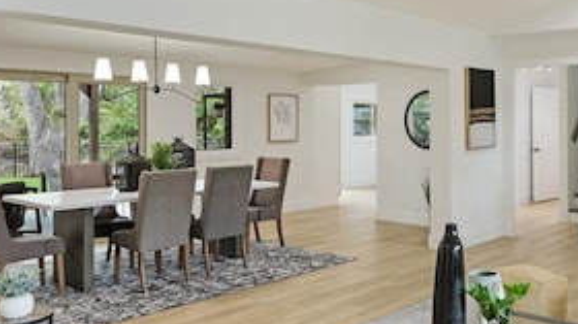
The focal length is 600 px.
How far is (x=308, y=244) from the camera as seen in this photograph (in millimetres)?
6900

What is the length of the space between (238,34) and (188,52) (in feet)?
11.3

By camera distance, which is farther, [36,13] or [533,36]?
[533,36]

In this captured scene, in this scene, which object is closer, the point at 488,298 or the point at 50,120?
the point at 488,298

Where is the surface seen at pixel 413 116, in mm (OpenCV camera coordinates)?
(1796, -647, 8261)

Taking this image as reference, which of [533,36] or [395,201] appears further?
[395,201]

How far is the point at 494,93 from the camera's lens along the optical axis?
6.80 metres

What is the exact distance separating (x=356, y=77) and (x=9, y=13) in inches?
235

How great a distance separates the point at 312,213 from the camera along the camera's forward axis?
9.21 meters

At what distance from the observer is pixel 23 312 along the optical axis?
292 cm

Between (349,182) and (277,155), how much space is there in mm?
3598

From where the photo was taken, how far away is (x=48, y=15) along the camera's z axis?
3.61 metres

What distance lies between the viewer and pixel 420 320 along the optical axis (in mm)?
4101

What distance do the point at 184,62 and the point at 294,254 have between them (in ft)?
11.1

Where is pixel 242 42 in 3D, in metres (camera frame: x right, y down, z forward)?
(-0.31, -0.89, 4.48)

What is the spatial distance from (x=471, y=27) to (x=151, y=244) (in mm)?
3997

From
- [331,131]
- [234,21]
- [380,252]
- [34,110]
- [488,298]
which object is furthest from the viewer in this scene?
[331,131]

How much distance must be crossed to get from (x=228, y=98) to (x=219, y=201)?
144 inches

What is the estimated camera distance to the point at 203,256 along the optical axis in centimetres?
601

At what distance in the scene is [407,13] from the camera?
225 inches

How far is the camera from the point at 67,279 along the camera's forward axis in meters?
5.54

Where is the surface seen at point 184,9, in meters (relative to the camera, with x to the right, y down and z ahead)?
(-0.66, -1.03, 4.12)

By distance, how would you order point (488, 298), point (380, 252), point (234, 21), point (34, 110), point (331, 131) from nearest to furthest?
point (488, 298), point (234, 21), point (380, 252), point (34, 110), point (331, 131)
